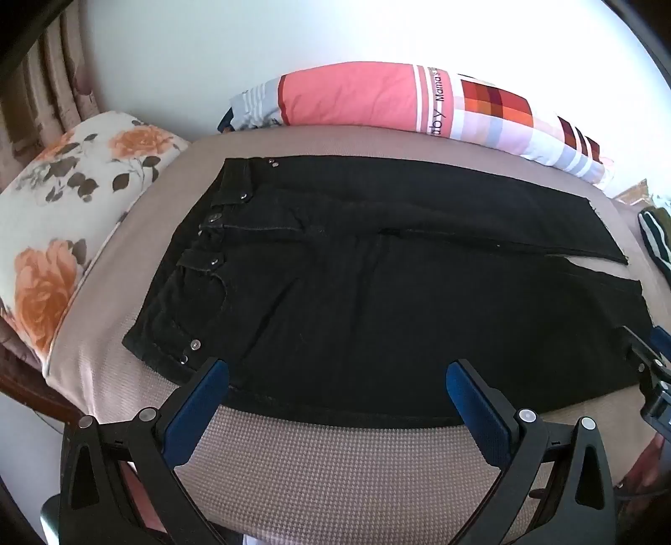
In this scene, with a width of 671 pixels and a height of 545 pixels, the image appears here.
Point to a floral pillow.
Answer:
[63,210]

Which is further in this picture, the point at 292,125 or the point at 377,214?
the point at 292,125

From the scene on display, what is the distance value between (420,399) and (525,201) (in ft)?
1.219

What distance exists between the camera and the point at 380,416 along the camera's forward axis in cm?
17.8

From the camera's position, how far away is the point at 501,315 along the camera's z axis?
21.9cm

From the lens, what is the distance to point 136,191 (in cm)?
38.7

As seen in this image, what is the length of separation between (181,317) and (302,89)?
512mm

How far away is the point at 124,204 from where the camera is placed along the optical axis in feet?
1.186

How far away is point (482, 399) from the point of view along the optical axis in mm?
76

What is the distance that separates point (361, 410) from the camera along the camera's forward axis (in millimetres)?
181

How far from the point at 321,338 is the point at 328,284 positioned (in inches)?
2.21

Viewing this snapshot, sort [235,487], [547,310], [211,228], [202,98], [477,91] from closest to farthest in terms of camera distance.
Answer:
[235,487] → [547,310] → [211,228] → [477,91] → [202,98]

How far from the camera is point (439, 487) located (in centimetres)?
14.0

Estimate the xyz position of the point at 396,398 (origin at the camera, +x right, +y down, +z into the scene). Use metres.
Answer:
(0.047, 0.091, 0.185)

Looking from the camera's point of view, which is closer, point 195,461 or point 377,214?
point 195,461

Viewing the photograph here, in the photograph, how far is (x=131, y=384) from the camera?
191 mm

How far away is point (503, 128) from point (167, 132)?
32.23 inches

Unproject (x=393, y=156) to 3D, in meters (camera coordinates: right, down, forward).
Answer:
(0.099, -0.220, 0.404)
